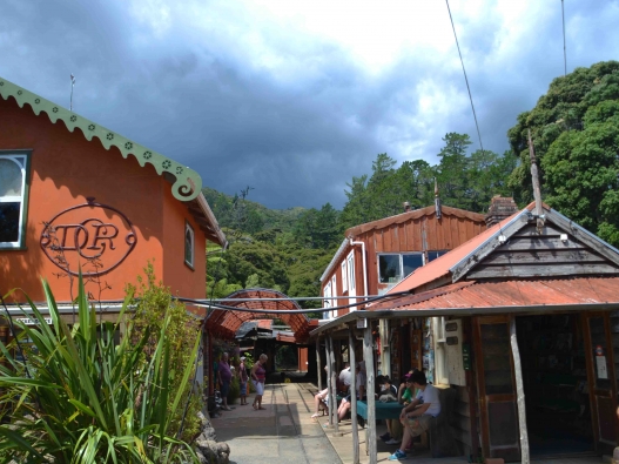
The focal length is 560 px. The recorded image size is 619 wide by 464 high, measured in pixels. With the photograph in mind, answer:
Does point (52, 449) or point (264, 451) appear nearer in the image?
point (52, 449)

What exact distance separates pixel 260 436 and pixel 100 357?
7.99 meters

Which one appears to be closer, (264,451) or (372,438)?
(372,438)

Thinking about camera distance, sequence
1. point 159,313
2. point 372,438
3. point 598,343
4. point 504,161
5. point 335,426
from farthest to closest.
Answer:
point 504,161, point 335,426, point 598,343, point 372,438, point 159,313

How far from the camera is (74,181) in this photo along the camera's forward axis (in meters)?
10.3

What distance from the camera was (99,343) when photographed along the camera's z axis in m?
4.75

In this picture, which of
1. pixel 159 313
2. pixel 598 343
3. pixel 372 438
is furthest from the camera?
pixel 598 343

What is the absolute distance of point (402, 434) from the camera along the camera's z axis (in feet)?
35.1

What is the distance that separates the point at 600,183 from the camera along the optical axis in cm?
2348

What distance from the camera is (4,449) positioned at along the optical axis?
400cm

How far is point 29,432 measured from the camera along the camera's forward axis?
4.47 metres

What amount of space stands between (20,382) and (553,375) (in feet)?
33.9

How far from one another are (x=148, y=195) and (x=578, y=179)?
2017 cm

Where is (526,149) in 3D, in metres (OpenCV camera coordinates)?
(12.22, -4.62, 31.74)

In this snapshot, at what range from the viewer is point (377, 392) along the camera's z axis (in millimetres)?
12578

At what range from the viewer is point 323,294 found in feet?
109

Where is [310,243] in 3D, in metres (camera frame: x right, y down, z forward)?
(0.16, 1.62, 77.44)

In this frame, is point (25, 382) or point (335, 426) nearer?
point (25, 382)

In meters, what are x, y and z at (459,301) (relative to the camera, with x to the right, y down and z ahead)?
(2.04, 0.94, 7.67)

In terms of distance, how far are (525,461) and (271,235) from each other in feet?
228

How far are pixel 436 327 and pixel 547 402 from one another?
2.97m

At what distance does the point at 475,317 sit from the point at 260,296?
6644 mm

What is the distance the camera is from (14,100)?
411 inches
